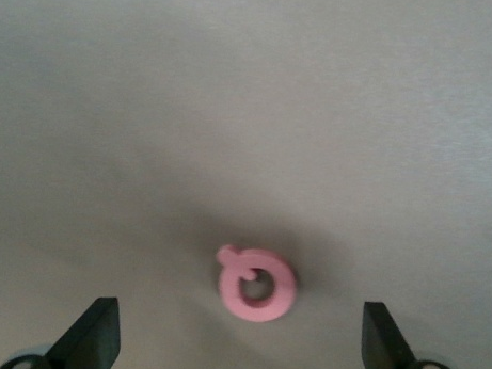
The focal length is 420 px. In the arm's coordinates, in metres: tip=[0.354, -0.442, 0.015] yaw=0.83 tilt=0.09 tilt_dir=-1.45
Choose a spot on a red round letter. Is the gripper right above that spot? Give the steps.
Red round letter: at (256, 285)
Going straight down, the gripper lands at: (247, 299)
Offset right in the image ≈ 0.004 m
Offset up in the image ≈ 0.004 m
Image right, in the arm's axes = (cos(yaw), sin(yaw)) = (cos(0.83), sin(0.83)) = (0.675, 0.738)
Image up, in the arm's axes = (-sin(yaw), cos(yaw)) = (-0.738, 0.675)
Move = offset right · image right + offset up · image up = 0.004 · (0.675, 0.738) + 0.004 · (-0.738, 0.675) = (0.000, 0.006) m
New position = tip + move = (0.354, -0.442) + (0.000, 0.006) = (0.354, -0.436) m
Distance to move = √(0.000² + 0.006²) = 0.006 m
Lined up (within 0.02 m)? 0.006 < 0.02, so yes
